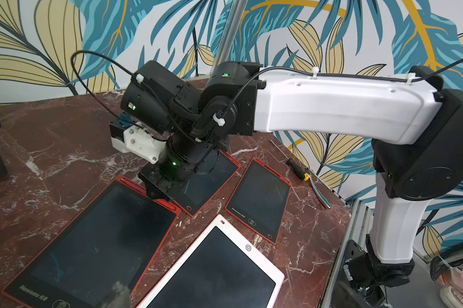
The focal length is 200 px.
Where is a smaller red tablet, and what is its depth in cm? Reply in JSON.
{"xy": [258, 201], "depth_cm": 53.0}
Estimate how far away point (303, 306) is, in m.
0.416
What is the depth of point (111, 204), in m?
0.375
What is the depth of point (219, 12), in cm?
70.2
